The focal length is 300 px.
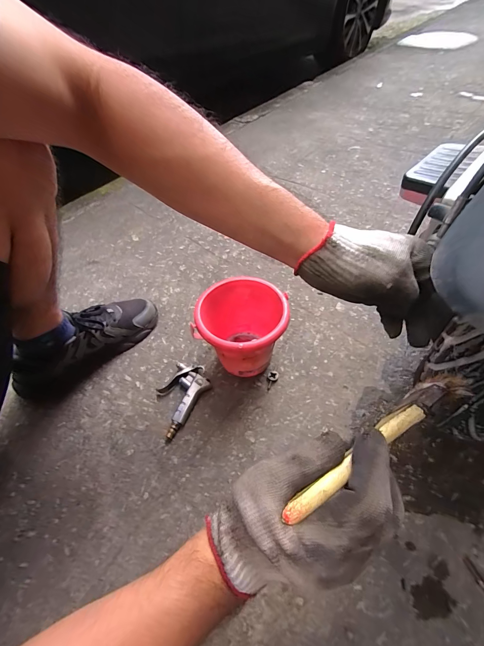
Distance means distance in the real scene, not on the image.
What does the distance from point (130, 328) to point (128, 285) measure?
0.189 metres

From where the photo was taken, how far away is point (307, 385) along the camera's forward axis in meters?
0.532

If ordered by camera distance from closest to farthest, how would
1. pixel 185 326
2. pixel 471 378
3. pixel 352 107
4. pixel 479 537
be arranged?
pixel 471 378
pixel 479 537
pixel 185 326
pixel 352 107

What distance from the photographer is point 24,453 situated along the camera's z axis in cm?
50.2

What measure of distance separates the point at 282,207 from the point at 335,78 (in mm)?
2014

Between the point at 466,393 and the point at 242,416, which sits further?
the point at 242,416

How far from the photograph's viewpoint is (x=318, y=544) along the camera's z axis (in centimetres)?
17.2

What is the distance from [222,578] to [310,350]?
1.387 ft

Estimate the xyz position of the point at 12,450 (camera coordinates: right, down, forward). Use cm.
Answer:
(-38.6, 21.4, 50.7)

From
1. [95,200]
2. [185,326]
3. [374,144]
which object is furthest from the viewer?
[374,144]

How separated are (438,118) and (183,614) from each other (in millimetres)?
1751

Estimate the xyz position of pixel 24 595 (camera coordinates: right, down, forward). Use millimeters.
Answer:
(-280, 349, 387)

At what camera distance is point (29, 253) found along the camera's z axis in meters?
0.295

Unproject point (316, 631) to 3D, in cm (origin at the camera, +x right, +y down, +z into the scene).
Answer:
(8.5, 35.1, 34.3)

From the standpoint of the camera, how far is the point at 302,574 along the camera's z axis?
17.8 centimetres

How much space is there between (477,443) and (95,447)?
1.976ft

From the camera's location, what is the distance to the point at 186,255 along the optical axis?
801mm

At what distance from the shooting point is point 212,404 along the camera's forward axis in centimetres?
52.2

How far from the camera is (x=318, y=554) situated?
6.72 inches

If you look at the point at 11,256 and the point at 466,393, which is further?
the point at 11,256

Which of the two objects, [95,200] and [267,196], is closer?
[267,196]

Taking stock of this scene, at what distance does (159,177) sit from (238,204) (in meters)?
0.077

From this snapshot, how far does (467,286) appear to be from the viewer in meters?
0.159
